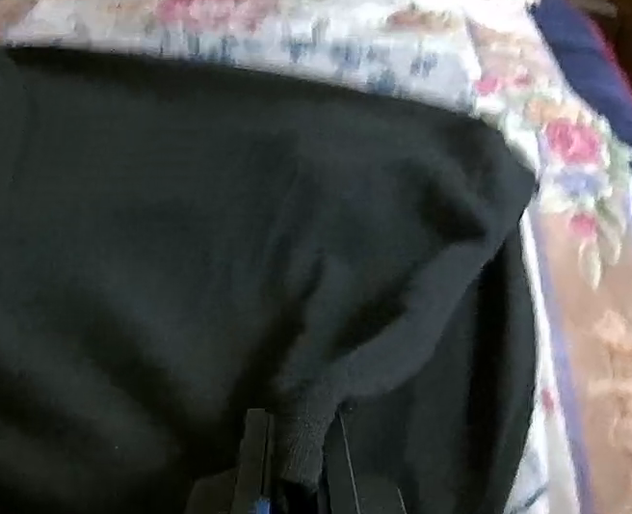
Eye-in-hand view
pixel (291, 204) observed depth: 28.0 cm
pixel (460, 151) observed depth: 32.1 cm
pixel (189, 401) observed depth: 19.5 cm
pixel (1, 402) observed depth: 18.2 cm
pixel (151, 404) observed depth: 19.3 cm
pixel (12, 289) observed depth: 23.8 cm
